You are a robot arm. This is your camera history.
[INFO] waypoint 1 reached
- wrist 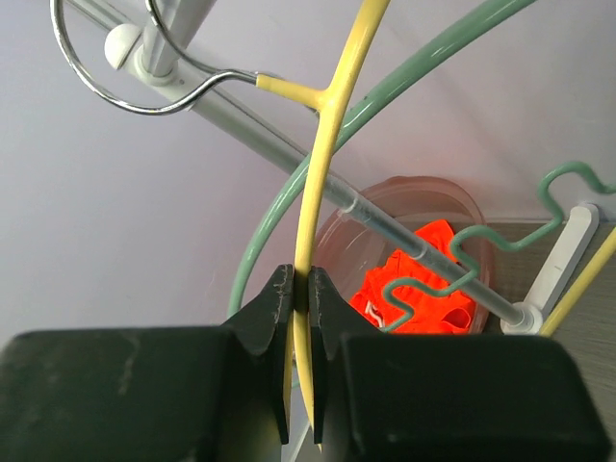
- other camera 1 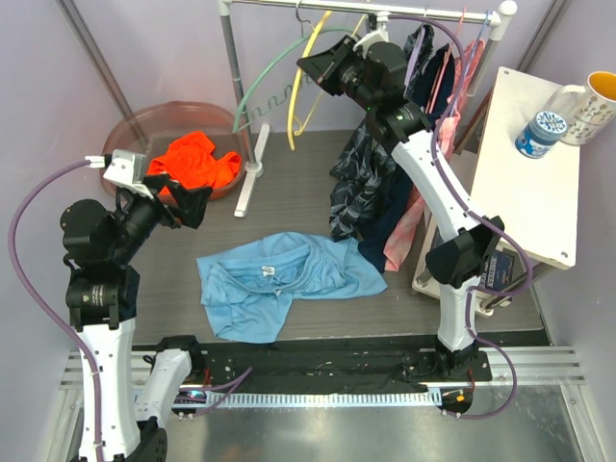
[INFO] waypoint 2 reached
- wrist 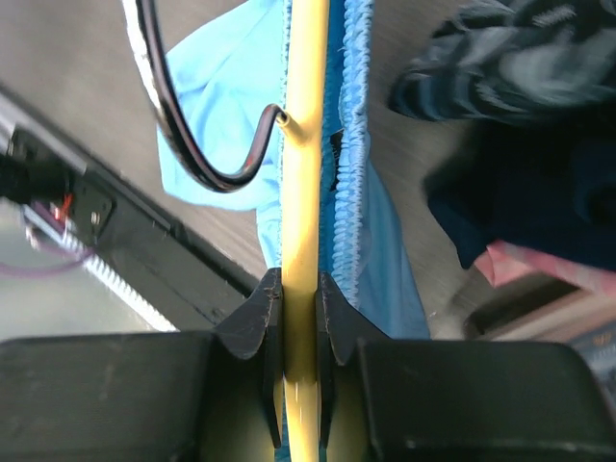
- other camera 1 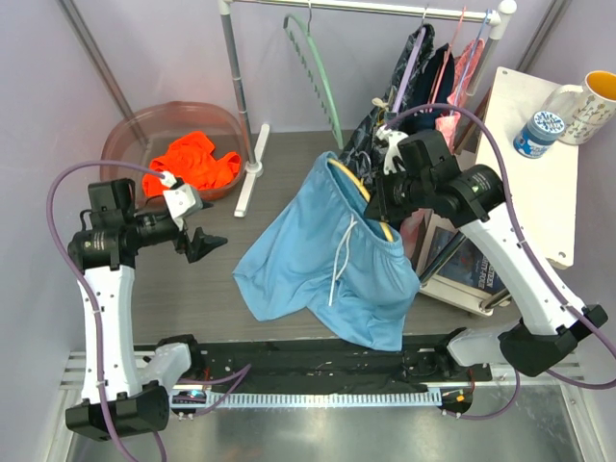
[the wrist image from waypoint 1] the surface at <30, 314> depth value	58 centimeters
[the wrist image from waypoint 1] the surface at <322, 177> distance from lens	12 centimeters
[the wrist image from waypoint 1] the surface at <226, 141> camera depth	72 centimeters
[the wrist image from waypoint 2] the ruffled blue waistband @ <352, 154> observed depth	16 centimeters
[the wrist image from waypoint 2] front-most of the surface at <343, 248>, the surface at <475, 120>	the surface at <343, 248>
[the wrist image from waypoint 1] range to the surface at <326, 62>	49 centimeters
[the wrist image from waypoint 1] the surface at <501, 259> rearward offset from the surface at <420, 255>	21 centimeters
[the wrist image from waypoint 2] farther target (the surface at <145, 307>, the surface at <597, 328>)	the surface at <145, 307>
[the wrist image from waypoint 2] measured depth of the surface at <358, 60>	16 centimeters
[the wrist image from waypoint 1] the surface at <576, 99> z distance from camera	37 centimeters
